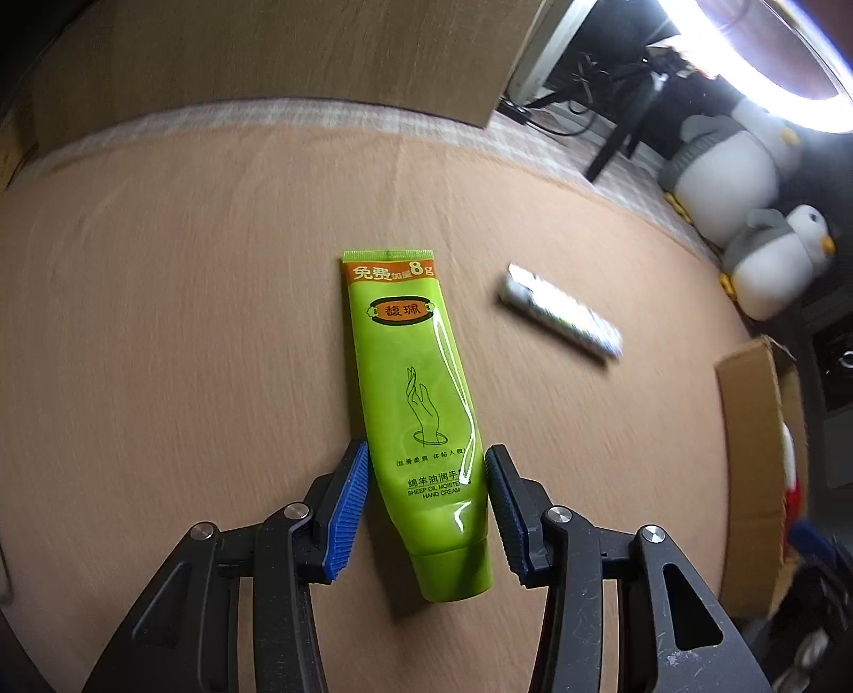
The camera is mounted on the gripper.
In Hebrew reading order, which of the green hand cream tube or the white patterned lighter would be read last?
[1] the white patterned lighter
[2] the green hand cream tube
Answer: [2] the green hand cream tube
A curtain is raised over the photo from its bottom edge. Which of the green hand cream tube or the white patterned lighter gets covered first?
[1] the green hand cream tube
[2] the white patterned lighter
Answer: [1] the green hand cream tube
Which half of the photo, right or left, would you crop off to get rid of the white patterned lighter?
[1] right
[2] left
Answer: [1] right
